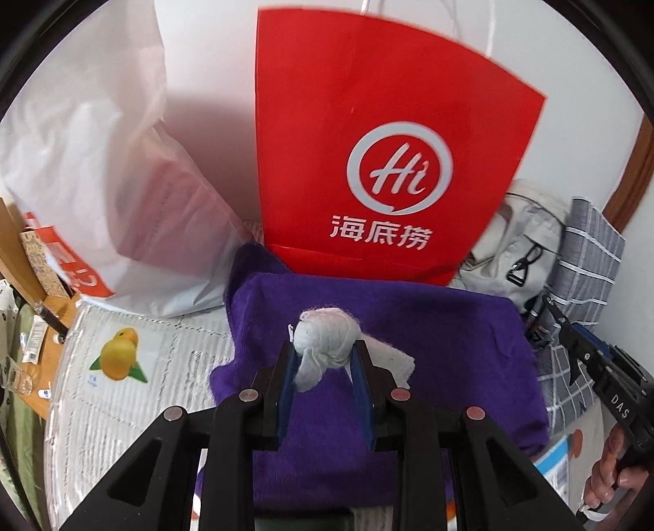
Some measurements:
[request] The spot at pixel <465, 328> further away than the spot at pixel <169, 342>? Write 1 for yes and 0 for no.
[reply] 1
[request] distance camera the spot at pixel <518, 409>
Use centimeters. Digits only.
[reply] 20.7
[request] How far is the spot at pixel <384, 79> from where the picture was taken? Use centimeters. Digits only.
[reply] 11.9
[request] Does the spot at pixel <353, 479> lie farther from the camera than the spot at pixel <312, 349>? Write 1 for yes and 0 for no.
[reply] 1
